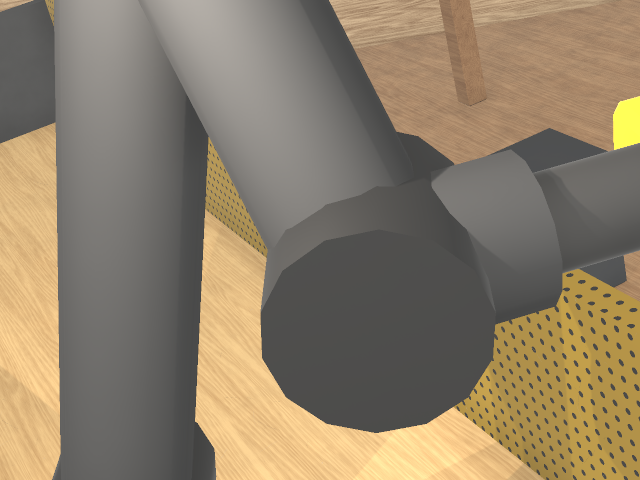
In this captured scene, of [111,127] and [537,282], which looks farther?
[111,127]

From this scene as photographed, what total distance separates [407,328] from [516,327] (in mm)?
302

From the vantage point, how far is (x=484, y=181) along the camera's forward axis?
503 millimetres

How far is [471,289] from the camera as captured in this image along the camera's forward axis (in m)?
0.466

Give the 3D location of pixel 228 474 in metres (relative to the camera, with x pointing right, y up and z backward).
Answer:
(-0.067, -0.172, -0.900)

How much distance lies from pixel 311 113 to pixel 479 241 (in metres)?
0.084

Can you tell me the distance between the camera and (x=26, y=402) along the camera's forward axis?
1.055m

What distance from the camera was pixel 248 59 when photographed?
18.98 inches

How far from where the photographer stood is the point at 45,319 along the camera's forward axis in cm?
118.3

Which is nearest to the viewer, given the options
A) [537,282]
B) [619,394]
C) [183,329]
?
[537,282]

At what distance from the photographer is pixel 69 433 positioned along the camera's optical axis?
0.633 meters

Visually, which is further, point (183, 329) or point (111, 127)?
point (183, 329)

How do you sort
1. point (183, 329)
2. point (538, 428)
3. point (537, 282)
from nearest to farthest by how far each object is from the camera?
point (537, 282)
point (183, 329)
point (538, 428)

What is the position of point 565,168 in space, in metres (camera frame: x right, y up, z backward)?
(0.105, 0.031, -0.525)

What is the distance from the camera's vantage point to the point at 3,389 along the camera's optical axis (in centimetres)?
108.3

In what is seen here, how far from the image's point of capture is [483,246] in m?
0.491

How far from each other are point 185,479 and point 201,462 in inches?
1.61

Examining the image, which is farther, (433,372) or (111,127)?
(111,127)

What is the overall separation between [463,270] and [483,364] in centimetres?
4.3

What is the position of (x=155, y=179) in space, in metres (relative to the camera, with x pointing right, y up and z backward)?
(-0.074, 0.027, -0.555)

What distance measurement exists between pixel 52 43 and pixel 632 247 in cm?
126.6

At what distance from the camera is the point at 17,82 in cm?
165.5

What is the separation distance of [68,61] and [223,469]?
0.446 metres
